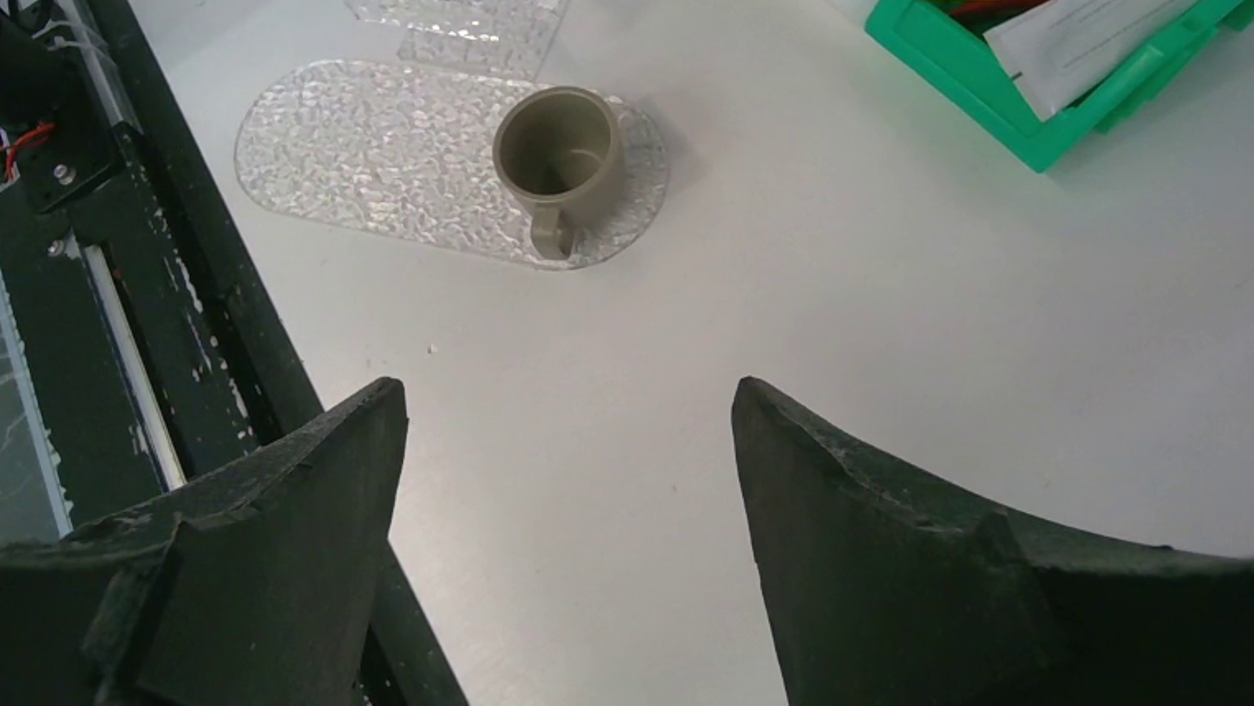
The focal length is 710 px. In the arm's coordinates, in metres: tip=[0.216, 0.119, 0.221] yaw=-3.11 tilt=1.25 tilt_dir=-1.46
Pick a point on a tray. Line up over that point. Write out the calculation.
Tray: pixel (367, 147)
Going straight down, the gripper lands at: (674, 491)
Gap right in the picture ≈ -0.186 m
Gap up in the picture ≈ 0.219 m
Picture right, in the arm's axes = (cos(yaw), sin(yaw)) = (cos(-3.11), sin(-3.11)) = (-1.000, -0.032)
Picture up, in the arm's axes = (-sin(yaw), cos(yaw)) = (0.032, -1.000)
Move = gap right × picture right + gap up × picture up = -0.186 × (-1.000, -0.032) + 0.219 × (0.032, -1.000) = (0.193, -0.213) m
Goal = tip + move = (0.216, 0.119) + (0.193, -0.213) = (0.409, -0.094) m
Distance to move = √(0.193² + (-0.213)²) = 0.287 m
Lined up to begin with (within 0.02 m)? 0.287 ≥ 0.02, so no
